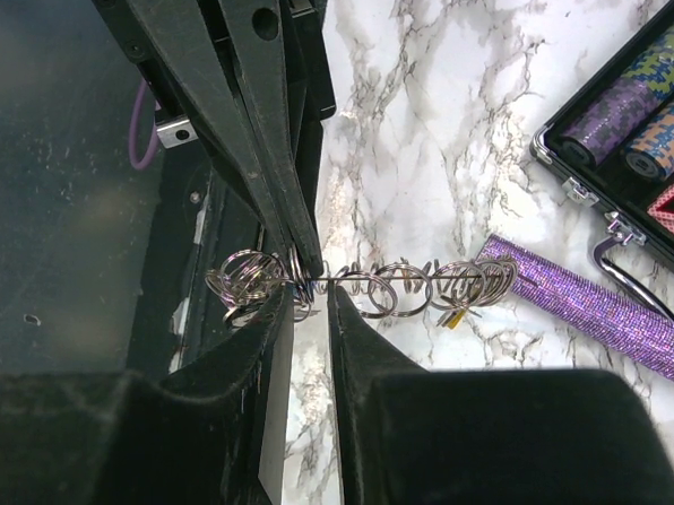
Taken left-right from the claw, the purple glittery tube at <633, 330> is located twenty-four centimetres right.
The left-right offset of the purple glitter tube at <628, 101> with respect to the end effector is twenty-four centimetres right.
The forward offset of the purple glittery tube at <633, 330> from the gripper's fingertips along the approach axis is eight centimetres.
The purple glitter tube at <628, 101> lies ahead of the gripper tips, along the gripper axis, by twenty-two centimetres.
